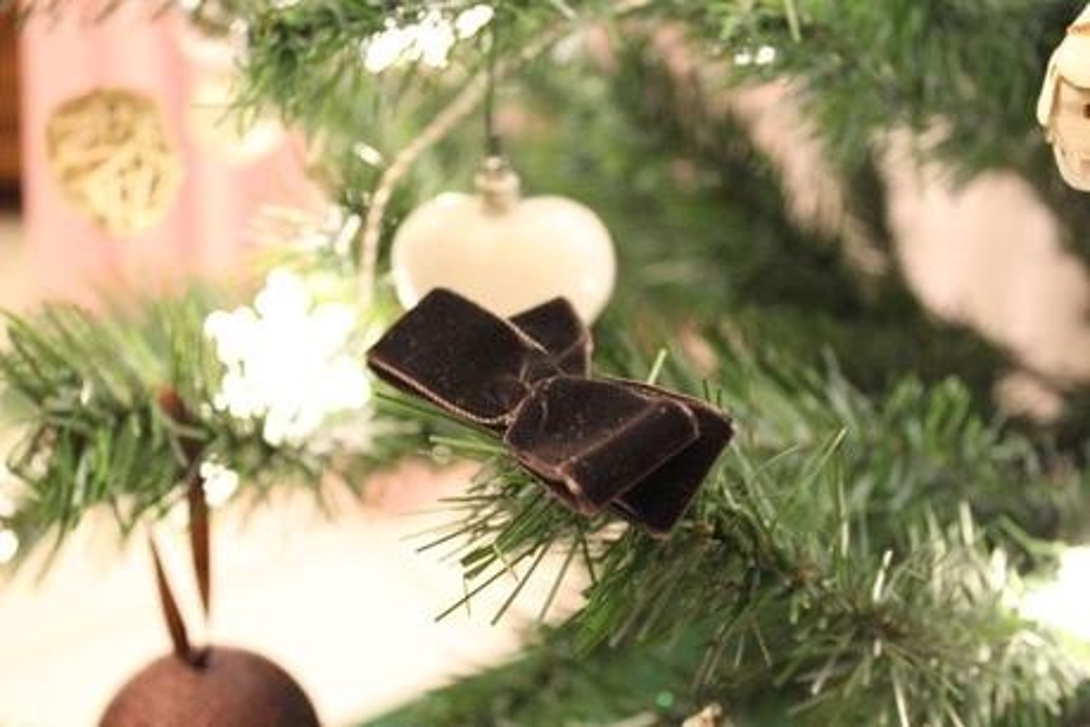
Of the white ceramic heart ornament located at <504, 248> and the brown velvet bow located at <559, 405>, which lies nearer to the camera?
The closer one is the brown velvet bow.
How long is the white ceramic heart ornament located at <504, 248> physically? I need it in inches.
Roughly 2.3 in at its longest.
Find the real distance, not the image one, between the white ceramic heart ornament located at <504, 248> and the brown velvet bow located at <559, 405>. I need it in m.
Estimated: 0.109 m.
